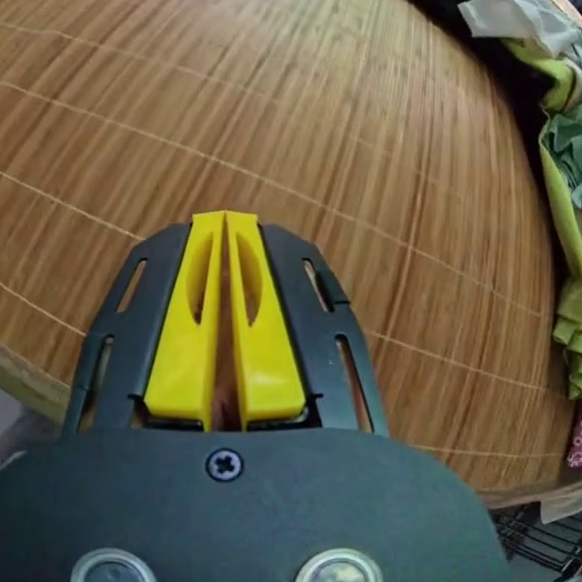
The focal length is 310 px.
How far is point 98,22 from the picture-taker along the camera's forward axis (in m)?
0.173

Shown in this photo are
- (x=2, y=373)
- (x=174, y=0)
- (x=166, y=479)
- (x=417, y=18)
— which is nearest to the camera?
(x=166, y=479)

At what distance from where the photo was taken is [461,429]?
24.6 centimetres

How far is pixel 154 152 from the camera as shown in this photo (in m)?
0.186

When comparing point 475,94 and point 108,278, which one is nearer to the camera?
point 108,278

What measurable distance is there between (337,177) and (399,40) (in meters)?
0.220

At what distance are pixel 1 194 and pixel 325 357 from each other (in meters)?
0.238

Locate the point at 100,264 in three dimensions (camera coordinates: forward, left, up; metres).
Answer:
(0.171, 0.120, 0.013)

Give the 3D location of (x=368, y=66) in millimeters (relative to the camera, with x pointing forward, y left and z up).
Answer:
(250, -87, 213)

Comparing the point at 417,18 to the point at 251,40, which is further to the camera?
the point at 417,18

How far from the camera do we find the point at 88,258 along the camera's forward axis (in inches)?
6.66

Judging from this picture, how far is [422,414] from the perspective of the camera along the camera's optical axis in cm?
23.4

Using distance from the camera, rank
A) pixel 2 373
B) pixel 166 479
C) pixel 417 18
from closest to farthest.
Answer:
pixel 166 479
pixel 2 373
pixel 417 18

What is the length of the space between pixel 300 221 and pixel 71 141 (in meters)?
0.180

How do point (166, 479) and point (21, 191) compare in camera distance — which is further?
point (21, 191)

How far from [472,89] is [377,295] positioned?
305mm

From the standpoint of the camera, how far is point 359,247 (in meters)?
0.226

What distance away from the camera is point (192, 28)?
0.200m

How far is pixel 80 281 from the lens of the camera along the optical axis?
16.7cm

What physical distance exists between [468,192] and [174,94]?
0.921 ft

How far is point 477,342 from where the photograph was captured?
257 mm

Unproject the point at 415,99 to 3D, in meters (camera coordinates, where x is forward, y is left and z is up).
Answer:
(0.264, -0.136, 0.183)

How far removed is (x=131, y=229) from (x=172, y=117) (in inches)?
3.61
